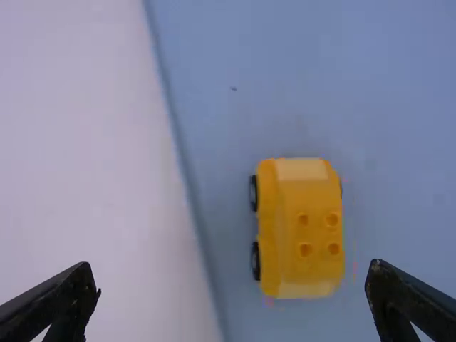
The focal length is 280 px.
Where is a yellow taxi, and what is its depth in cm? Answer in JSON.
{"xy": [308, 236], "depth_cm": 16.1}
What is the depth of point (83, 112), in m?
0.228
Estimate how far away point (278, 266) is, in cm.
17.1
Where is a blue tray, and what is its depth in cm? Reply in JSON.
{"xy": [399, 107], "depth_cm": 23.4}
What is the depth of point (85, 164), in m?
0.224
